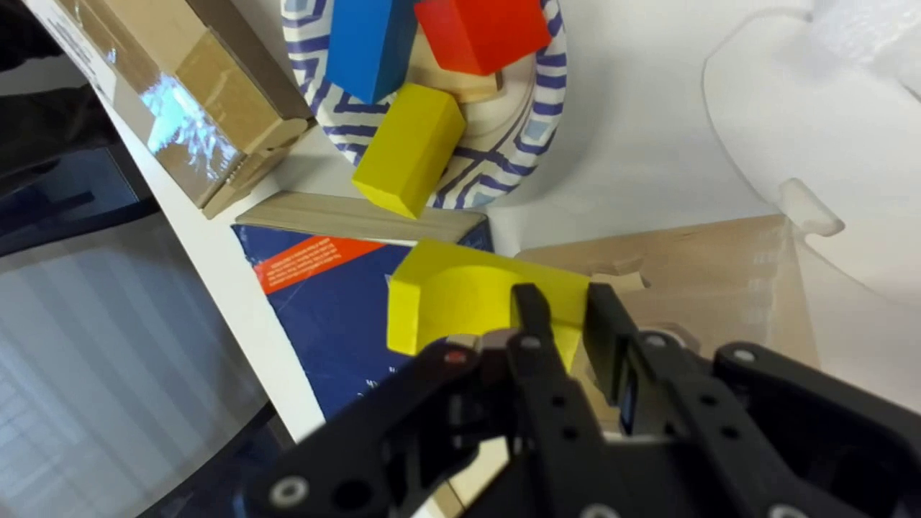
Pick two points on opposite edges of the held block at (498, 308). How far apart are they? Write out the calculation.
Physical span ≈ 6.4 cm
Edge pixels: (388, 293), (583, 321)
Apparent span = √((583 - 388)² + (321 - 293)²) = 197 px
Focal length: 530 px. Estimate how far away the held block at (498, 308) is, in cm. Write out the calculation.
Depth = focal length × physical span / apparent span = 530 × 6.4 / 197 = 17.2 cm
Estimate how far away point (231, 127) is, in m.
0.288
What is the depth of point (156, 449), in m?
0.860
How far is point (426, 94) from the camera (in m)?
0.266
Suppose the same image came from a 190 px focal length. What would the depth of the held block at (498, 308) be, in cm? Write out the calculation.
Depth = focal length × physical span / apparent span = 190 × 6.4 / 197 = 6.2 cm
